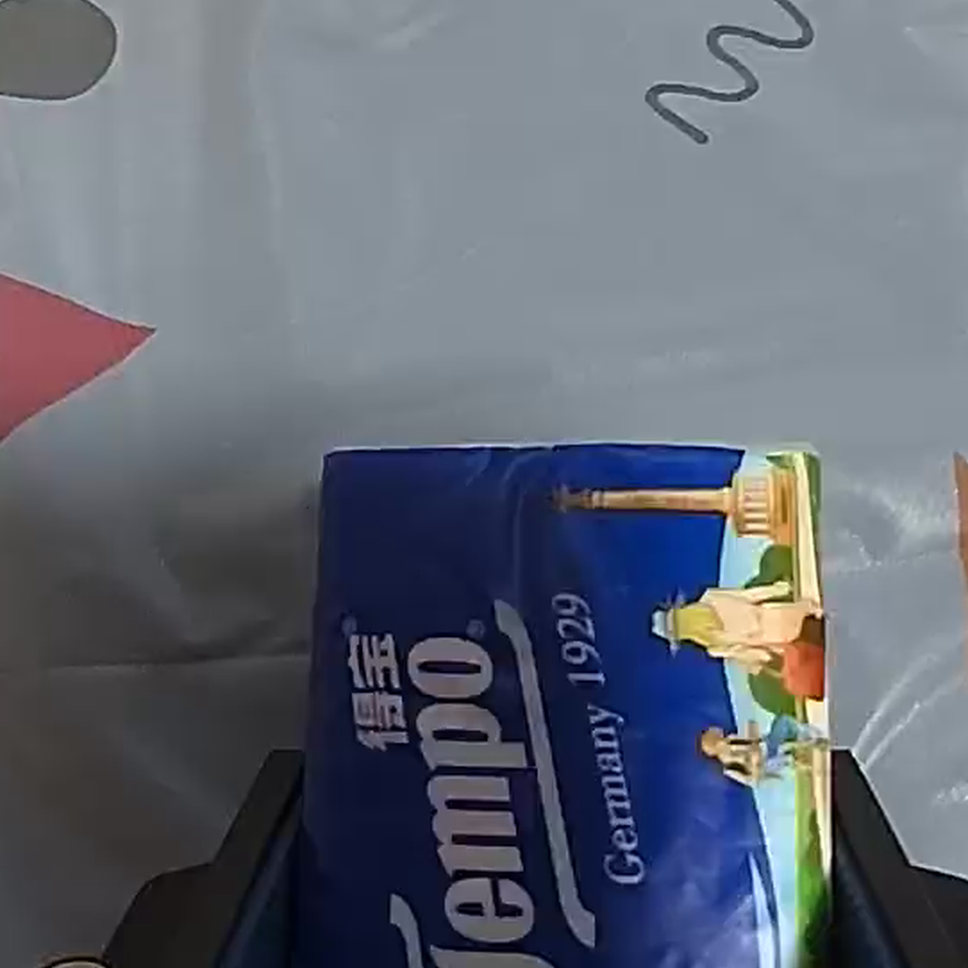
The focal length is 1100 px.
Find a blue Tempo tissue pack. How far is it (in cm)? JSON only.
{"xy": [565, 749], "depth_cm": 10.1}
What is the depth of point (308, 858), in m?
0.099
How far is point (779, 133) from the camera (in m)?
0.161
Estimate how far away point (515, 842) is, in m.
0.098
